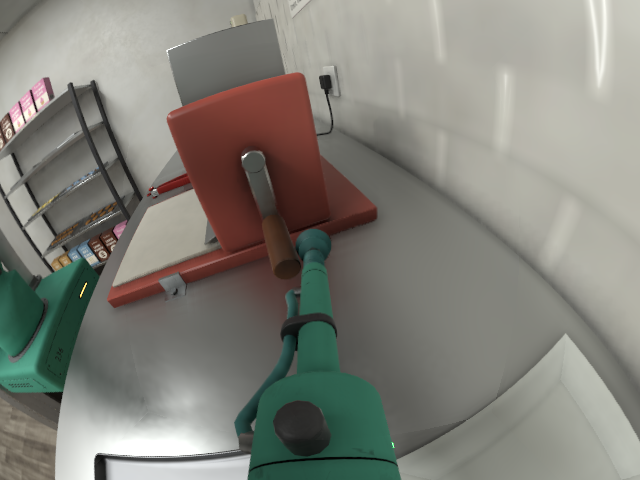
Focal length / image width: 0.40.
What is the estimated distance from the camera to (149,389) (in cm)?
18.1

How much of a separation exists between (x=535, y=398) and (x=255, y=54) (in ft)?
1.319

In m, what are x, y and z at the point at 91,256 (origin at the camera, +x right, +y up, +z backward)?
(-1.861, -0.134, -1.477)

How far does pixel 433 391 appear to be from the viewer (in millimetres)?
154

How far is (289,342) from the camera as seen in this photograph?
11.2 centimetres

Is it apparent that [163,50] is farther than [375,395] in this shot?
Yes

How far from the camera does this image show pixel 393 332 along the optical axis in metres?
0.202

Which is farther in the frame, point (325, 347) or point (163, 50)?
point (163, 50)

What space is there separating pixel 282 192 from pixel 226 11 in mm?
1855

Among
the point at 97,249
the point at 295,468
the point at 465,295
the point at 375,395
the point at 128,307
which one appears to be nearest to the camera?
the point at 295,468

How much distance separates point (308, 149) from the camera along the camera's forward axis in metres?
0.249

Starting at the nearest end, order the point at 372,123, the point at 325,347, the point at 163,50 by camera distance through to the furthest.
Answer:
the point at 325,347 → the point at 372,123 → the point at 163,50

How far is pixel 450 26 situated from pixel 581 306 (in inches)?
13.19

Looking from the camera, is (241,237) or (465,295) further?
(241,237)

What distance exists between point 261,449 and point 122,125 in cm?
215.2

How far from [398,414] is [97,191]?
7.939ft

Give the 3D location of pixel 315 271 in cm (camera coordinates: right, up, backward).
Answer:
(-0.3, -2.0, -16.4)

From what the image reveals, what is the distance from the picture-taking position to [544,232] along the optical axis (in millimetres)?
190

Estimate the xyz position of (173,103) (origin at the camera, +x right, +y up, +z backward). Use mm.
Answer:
(-1048, 977, -1426)

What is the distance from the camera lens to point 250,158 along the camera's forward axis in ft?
0.705

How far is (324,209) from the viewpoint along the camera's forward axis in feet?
0.976

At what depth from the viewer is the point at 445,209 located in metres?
0.321

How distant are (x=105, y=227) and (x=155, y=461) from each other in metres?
2.413
